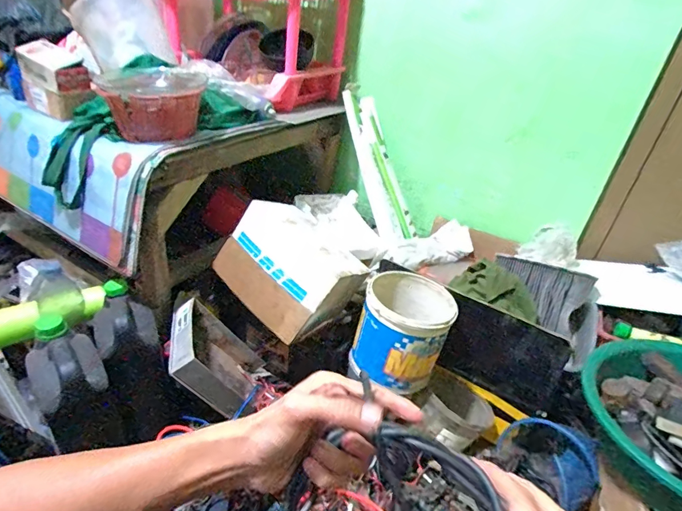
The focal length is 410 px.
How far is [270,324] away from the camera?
2.815 ft

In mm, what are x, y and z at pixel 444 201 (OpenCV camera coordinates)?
(309, -165, 1299)

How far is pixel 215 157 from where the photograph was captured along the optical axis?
2.786 feet

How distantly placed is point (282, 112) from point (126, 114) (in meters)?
0.410

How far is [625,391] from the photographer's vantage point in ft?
2.668

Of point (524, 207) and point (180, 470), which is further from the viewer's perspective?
point (524, 207)

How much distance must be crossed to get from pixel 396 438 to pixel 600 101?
3.666 ft

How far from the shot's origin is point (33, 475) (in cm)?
26.1

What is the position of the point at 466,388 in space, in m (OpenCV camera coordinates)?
(0.275, 0.297, 0.954)

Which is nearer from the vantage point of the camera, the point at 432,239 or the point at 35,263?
the point at 35,263

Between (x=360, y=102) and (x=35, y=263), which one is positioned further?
(x=360, y=102)

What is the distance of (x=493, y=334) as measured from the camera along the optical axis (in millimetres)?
937

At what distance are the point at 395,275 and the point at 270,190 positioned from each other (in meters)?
0.435

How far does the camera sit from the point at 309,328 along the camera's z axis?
33.83 inches

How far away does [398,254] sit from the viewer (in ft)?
3.654

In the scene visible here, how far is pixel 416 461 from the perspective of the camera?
0.312 m

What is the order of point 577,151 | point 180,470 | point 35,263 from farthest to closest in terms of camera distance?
1. point 577,151
2. point 35,263
3. point 180,470

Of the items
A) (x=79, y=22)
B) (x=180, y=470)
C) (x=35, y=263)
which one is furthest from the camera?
(x=35, y=263)

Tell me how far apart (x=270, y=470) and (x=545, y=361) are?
0.761 meters

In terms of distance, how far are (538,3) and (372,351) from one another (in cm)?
94.6

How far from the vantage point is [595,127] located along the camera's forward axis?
112.9 centimetres

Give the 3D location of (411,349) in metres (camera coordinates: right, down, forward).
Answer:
(0.132, 0.182, 0.810)

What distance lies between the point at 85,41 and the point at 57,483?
0.963 metres
